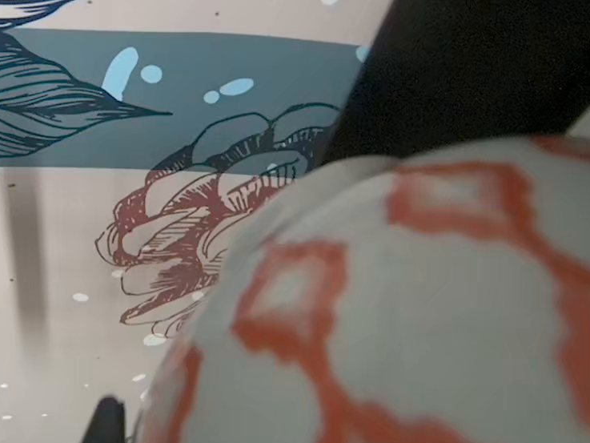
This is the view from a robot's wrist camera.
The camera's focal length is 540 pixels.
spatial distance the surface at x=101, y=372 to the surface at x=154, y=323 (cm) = 8.7
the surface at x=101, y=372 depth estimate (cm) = 45.9
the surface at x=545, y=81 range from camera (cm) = 11.3
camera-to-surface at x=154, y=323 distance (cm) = 41.5
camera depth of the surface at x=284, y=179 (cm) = 31.2
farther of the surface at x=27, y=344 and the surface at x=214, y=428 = surface at x=27, y=344
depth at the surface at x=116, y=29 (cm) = 21.1
